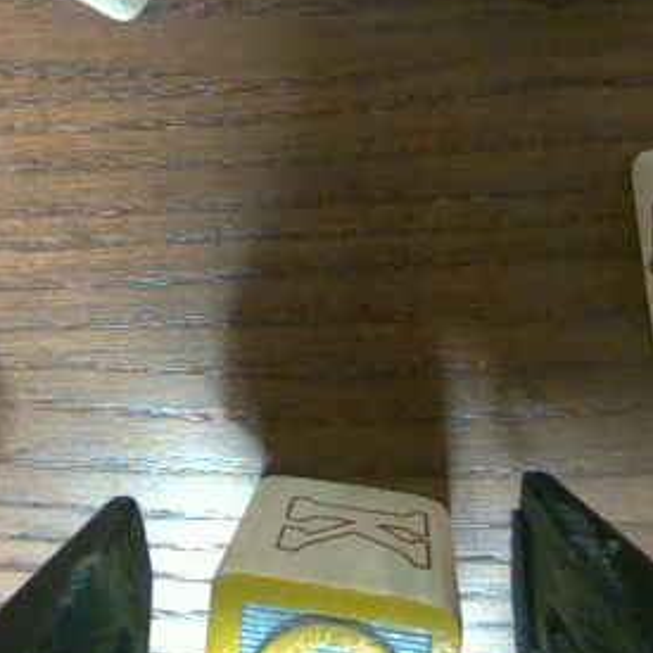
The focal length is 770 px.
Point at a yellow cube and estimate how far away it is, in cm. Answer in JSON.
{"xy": [335, 597], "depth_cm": 9.0}
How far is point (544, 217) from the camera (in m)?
0.11
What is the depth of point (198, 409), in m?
0.12
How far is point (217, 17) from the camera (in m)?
0.11
